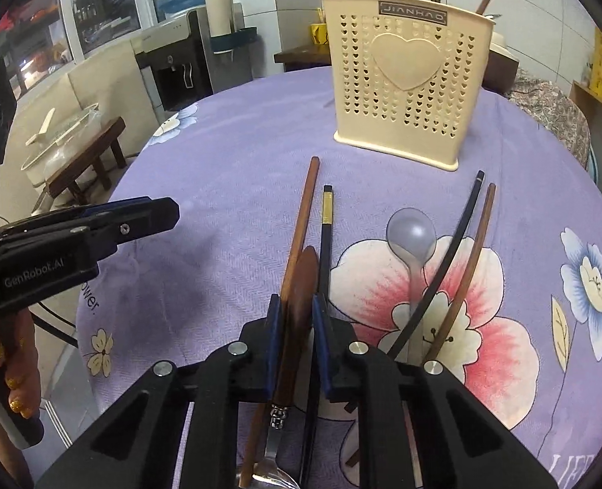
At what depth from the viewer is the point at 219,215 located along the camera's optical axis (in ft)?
0.611

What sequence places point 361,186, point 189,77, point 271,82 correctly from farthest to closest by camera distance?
point 189,77
point 271,82
point 361,186

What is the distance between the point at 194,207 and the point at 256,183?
0.190ft

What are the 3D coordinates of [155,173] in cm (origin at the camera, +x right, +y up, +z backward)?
(-16.8, 8.1, -24.0)

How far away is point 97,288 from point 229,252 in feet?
0.415

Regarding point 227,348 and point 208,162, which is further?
point 208,162

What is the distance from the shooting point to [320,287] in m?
0.142

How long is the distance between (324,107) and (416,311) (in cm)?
27.8

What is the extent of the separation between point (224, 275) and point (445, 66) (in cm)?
22.8

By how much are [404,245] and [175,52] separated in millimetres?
962

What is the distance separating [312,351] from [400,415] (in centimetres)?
7.5

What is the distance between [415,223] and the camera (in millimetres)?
150

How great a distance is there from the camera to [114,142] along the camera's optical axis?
1.382 feet

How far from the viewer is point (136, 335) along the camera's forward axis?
0.423ft

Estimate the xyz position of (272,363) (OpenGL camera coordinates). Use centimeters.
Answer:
(-0.9, -3.9, -7.4)

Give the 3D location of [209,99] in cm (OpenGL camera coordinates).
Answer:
(-16.0, 25.4, -35.8)

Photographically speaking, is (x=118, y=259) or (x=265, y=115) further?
(x=265, y=115)

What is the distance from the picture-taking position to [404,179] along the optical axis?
0.644ft

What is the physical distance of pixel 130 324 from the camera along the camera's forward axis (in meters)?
0.134

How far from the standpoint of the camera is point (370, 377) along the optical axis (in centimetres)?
6.2

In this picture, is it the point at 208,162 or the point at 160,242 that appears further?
the point at 208,162

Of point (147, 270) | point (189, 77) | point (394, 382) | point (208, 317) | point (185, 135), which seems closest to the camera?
point (394, 382)

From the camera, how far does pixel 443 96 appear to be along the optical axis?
15.1cm
